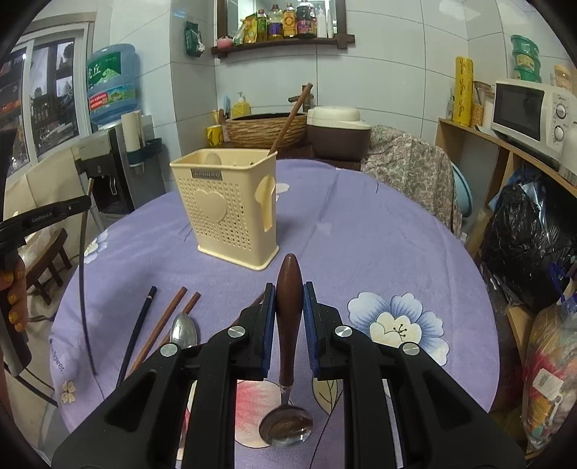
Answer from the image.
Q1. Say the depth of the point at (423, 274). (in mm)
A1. 283

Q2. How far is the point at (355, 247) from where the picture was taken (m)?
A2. 0.345

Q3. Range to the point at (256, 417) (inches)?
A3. 5.9

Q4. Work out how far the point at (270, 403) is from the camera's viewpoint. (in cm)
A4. 16.3

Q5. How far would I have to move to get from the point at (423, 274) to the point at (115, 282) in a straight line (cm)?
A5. 49.3

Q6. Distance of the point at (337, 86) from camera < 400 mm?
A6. nope

